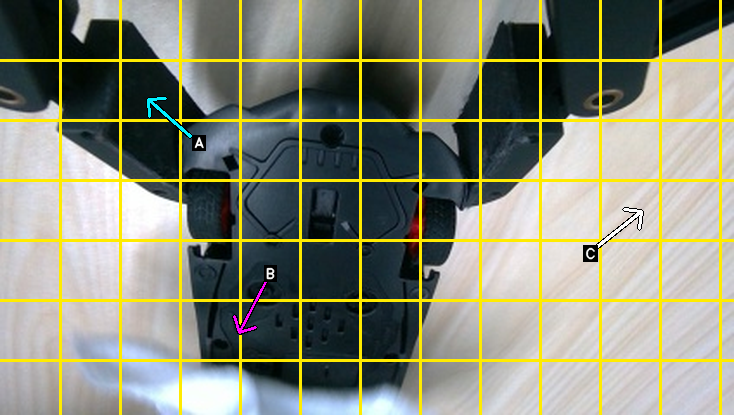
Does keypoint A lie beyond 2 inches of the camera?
yes

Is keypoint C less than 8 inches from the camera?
yes

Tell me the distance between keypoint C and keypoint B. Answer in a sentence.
The 3D distance between keypoint C and keypoint B comes to 5.8 inches.

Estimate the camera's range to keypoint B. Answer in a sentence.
From the viewpoint of this photo, keypoint B is 3.7 inches away.

